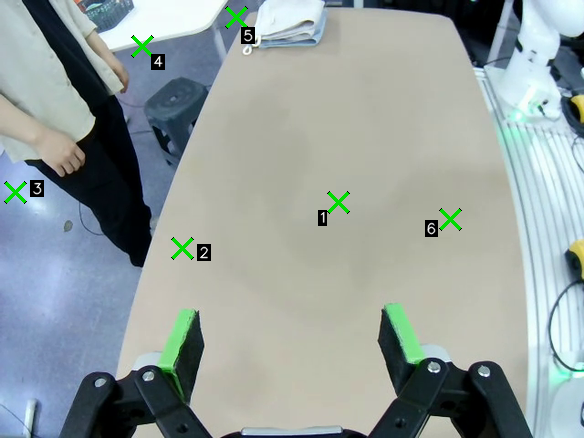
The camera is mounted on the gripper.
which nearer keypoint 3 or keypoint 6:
Keypoint 6
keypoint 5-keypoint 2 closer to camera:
Keypoint 2
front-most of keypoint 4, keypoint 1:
Keypoint 1
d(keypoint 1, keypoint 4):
296 centimetres
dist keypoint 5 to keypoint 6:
283 centimetres
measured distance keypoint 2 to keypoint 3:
248 centimetres
